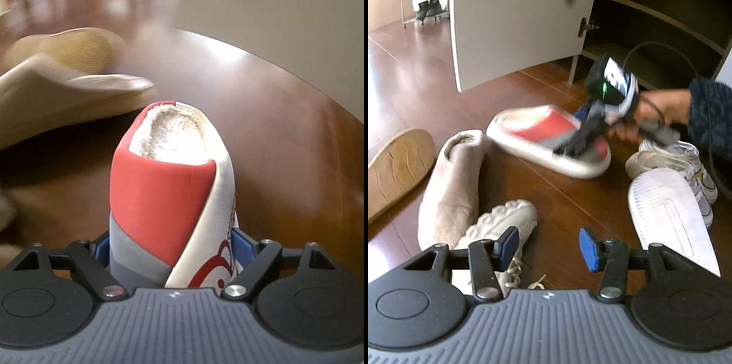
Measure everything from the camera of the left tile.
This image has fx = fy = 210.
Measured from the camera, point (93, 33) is 0.24 m away.
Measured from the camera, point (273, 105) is 0.34 m away.
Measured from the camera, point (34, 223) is 0.18 m away.
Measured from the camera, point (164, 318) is 0.05 m away.
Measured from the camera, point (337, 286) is 0.05 m away.
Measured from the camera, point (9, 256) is 0.16 m away.
